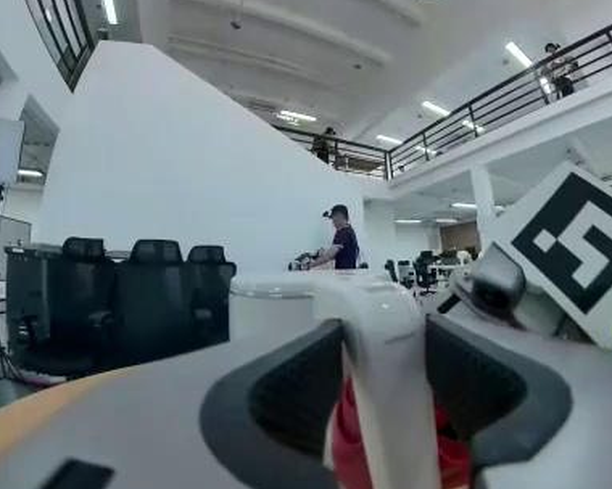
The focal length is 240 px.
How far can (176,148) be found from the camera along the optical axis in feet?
9.28

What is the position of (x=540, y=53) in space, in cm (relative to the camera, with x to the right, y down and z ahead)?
(581.7, -492.7, 312.5)

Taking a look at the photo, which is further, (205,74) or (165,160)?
(205,74)

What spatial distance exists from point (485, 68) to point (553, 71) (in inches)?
117.52

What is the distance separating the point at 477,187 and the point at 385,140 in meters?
6.12

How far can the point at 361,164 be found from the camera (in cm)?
618.7

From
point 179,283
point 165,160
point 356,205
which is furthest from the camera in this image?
point 356,205

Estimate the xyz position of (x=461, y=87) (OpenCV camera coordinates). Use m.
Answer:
(4.326, -4.581, 5.146)

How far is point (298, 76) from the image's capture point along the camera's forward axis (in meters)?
6.28

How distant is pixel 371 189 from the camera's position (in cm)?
594.7

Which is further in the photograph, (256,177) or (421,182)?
(421,182)

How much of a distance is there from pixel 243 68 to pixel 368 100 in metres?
4.02

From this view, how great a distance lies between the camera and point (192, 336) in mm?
1749

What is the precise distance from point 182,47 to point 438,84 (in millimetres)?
7161

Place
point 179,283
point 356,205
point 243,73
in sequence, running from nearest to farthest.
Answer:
point 179,283 → point 356,205 → point 243,73

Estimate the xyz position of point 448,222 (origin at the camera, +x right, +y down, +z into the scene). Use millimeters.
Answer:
(5365, -698, 8205)

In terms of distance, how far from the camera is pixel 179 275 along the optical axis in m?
1.84

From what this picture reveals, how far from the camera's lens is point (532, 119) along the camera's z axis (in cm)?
226.4

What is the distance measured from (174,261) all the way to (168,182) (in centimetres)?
146.3

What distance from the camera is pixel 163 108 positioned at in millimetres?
2763

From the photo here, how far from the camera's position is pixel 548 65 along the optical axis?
2.03 meters

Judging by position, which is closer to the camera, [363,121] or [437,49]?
[437,49]

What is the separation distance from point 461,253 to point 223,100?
8.46 metres
